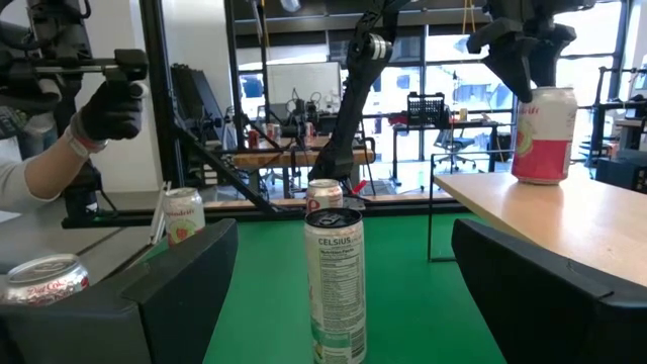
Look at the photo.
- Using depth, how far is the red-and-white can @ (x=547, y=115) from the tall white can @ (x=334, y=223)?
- About 318 millimeters.
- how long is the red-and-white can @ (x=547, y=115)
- About 123 millimeters.
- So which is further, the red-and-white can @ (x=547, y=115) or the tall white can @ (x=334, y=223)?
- The red-and-white can.
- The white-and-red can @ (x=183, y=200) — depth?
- About 506 millimeters.
